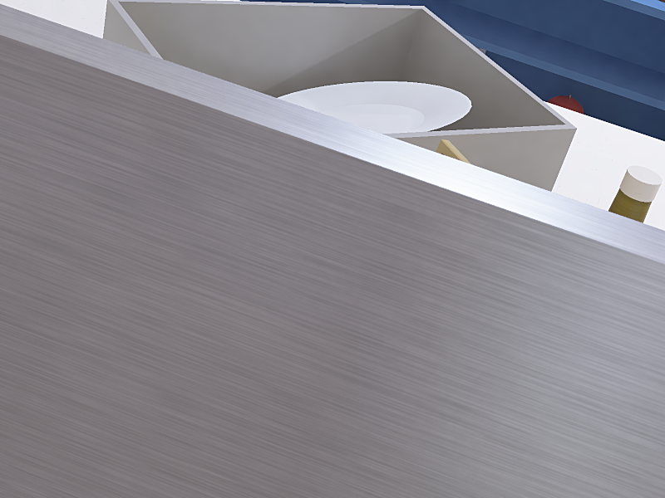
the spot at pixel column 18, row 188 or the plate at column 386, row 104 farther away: the plate at column 386, row 104
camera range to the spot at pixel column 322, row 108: 1.168 m
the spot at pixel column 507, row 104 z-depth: 1.133 m
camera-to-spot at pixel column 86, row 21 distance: 1.407 m
